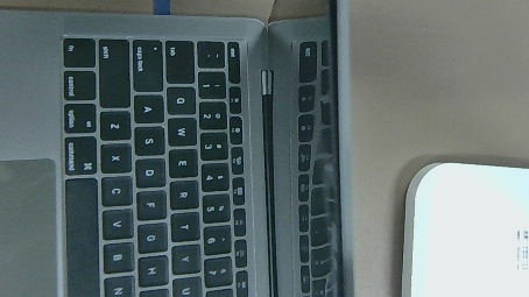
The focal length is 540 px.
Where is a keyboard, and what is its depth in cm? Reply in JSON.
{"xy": [157, 213], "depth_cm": 32.3}
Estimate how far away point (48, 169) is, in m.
0.307
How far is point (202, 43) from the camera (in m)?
0.339
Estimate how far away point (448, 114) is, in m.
0.397
